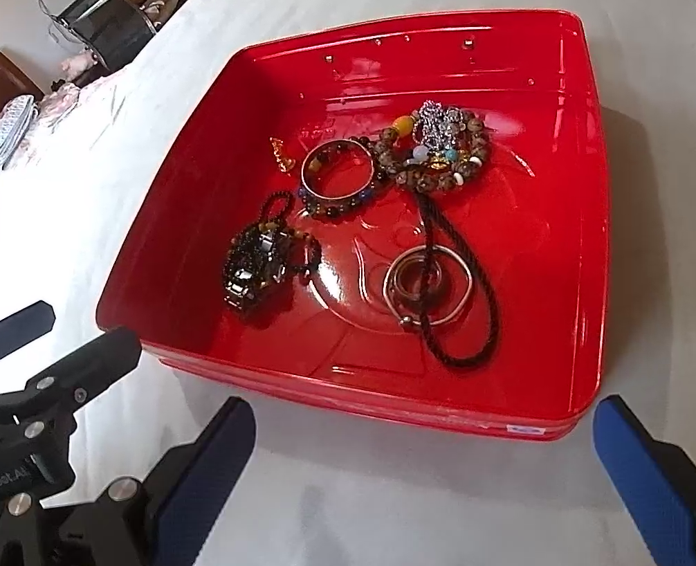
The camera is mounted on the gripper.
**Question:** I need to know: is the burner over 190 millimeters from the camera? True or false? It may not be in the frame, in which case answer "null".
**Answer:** null

**Question:** depth from camera for the point at x=622, y=248
**Answer:** The point at x=622, y=248 appears at a camera distance of 186 millimeters.

**Question:** Judging from the image, how far is the point at x=140, y=275 from the gold pendant at x=279, y=156? It may not be in the frame, in which case answer "null".
**Answer:** The Euclidean distance from the point at x=140, y=275 to the gold pendant at x=279, y=156 measures 134 millimeters.

